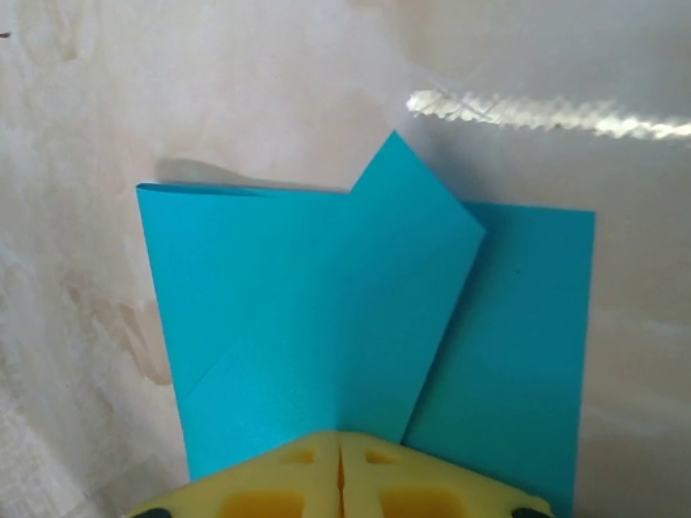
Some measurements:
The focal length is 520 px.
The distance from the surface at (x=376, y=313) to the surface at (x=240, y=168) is 3.8 cm.
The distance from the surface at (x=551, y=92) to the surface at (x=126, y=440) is 16.2 cm.
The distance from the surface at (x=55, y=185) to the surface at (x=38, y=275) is 4.8 cm.
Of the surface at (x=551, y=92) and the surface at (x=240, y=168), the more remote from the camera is the surface at (x=240, y=168).
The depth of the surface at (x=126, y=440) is 16.4 cm.
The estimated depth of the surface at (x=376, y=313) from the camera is 7.7 cm.
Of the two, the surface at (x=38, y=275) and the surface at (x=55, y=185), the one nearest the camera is the surface at (x=55, y=185).
